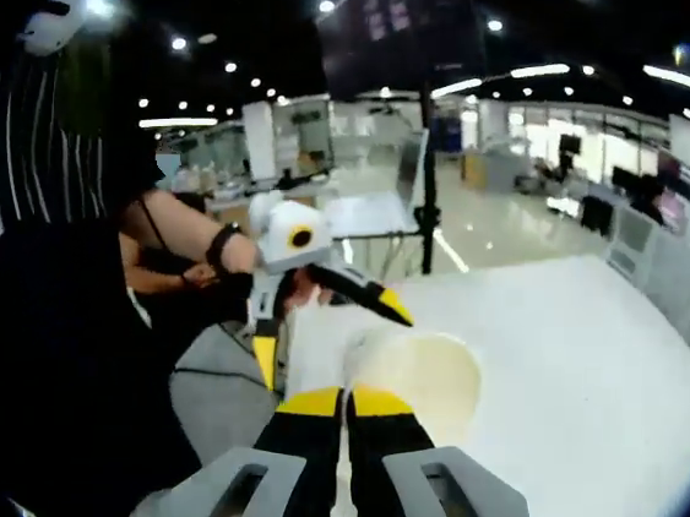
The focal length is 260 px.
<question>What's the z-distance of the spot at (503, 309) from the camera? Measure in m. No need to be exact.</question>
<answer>approx. 0.5 meters</answer>
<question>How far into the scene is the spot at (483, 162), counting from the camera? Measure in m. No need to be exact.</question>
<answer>approx. 4.3 meters</answer>
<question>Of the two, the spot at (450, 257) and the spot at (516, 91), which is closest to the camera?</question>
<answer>the spot at (450, 257)</answer>
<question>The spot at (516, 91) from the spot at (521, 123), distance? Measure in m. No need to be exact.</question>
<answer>approx. 0.7 meters</answer>
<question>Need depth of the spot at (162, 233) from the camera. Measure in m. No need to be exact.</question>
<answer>approx. 0.3 meters</answer>
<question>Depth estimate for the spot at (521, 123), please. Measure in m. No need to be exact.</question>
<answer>approx. 3.7 meters</answer>
